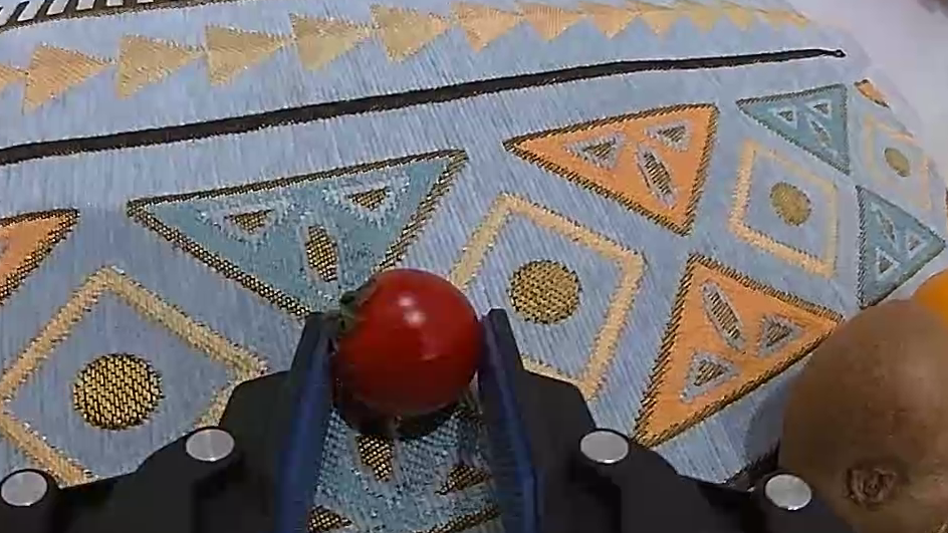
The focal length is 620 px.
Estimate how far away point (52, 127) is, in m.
0.15
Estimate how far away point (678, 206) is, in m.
0.17
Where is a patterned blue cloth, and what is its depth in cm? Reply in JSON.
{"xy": [203, 98], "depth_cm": 16.2}
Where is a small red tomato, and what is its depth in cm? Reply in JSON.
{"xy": [409, 354], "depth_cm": 10.7}
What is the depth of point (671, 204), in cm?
16.8
